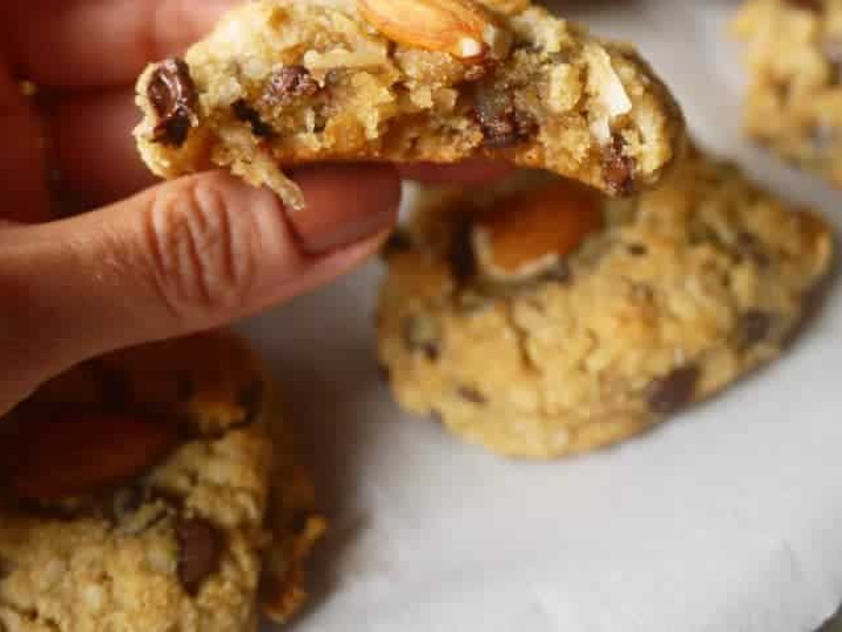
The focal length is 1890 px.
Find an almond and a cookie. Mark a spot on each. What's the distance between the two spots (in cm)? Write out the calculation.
Almond: at (81, 454), depth ≈ 22.8 cm
Cookie: at (407, 91), depth ≈ 19.8 cm
Gap in the image plane ≈ 5.9 cm
Depth gap = 22.8 - 19.8 = 3.0 cm
Distance = √(gap in the image plane² + depth gap²) = √(5.9² + 3.0²) = 6.6 cm
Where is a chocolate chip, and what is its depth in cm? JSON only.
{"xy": [172, 101], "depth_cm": 18.8}
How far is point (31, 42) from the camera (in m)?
0.26
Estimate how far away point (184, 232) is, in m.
0.19
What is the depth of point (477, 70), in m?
0.20
